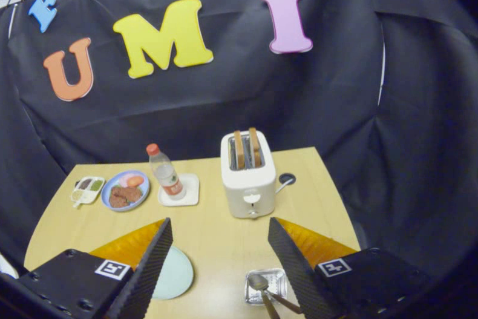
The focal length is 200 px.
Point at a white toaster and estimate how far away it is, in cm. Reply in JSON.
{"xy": [247, 185], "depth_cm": 39.8}
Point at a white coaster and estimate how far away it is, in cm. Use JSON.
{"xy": [182, 193], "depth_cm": 57.9}
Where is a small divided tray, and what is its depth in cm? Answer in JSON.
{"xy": [87, 190], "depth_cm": 61.6}
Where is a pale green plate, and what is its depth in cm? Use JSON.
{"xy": [176, 276], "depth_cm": 33.6}
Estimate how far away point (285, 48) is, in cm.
59.9
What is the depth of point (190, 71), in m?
0.664
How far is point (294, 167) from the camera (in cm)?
62.0
